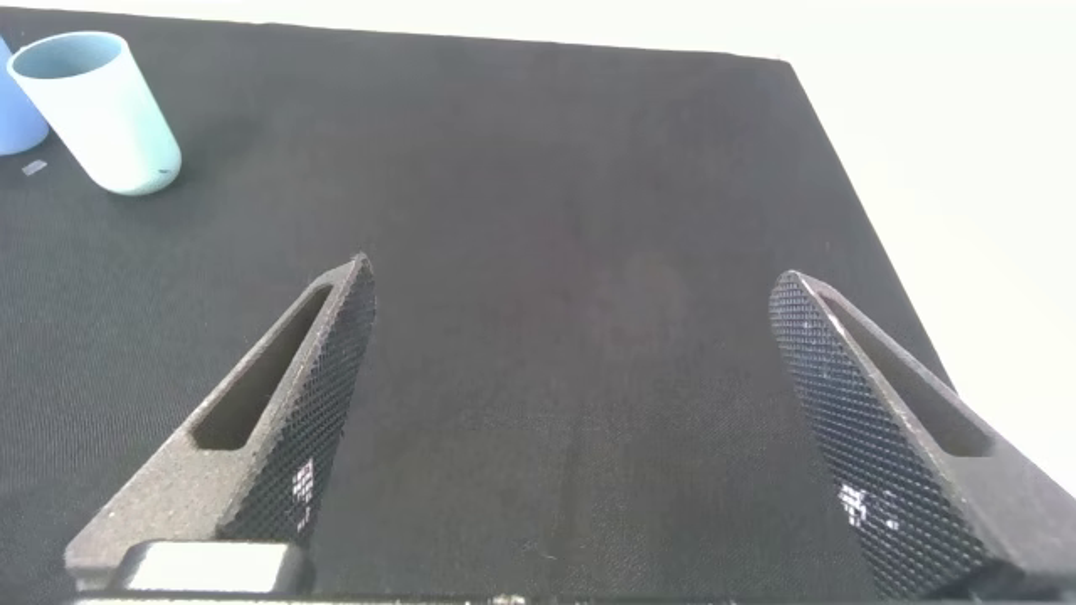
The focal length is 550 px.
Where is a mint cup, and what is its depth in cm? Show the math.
Location: (98, 113)
Edges: (62, 141), (143, 79)
Apparent size = sqrt((143 - 62)^2 + (141 - 79)^2) = 102 px
True size: about 7.4 cm
Depth = focal length * true size / apparent size = 550 * 7.4 / 102 = 39.9 cm
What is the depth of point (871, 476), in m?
0.094
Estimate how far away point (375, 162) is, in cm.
48.1
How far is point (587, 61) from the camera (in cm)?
61.5
